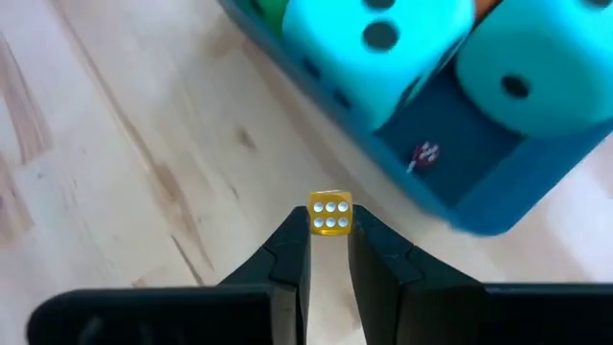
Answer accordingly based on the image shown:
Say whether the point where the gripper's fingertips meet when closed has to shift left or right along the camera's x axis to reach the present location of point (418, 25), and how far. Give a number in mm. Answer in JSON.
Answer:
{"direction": "right", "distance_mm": 43}

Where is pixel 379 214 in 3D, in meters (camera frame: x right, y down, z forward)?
(0.051, 0.030, 0.216)

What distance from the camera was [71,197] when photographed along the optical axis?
23.8 centimetres

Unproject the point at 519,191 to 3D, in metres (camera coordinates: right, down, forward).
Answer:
(0.111, 0.011, 0.161)

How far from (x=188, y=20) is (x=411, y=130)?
20.0 centimetres

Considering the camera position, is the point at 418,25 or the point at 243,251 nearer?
the point at 418,25

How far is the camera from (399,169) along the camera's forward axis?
0.162 m

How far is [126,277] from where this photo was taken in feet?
0.733

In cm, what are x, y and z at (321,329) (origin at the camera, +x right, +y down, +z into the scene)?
(1.1, 10.5, 20.6)

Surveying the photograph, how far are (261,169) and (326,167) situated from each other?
0.047 metres

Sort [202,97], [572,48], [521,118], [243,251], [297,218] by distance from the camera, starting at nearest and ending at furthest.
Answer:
1. [297,218]
2. [572,48]
3. [521,118]
4. [243,251]
5. [202,97]

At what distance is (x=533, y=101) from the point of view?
0.563 feet

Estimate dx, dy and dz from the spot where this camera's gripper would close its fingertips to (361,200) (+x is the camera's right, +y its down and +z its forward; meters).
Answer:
(0.029, 0.003, 0.109)

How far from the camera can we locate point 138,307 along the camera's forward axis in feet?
0.115

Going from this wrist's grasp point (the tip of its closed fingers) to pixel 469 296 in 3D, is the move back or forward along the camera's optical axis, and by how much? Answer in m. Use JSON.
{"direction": "back", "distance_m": 0.070}

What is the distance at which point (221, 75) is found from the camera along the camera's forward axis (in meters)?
0.244

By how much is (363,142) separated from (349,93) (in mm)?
42

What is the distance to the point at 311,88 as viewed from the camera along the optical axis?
0.599 ft

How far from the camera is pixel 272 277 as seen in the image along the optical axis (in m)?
0.061

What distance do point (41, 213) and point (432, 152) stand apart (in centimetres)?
29.3

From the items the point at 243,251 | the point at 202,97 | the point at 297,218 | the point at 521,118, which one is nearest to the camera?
the point at 297,218

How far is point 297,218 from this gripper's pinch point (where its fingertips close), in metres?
0.020

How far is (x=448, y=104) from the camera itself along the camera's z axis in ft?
0.714

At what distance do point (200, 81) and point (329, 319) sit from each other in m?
0.200

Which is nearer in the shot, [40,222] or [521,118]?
[521,118]

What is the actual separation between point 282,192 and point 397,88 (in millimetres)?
109
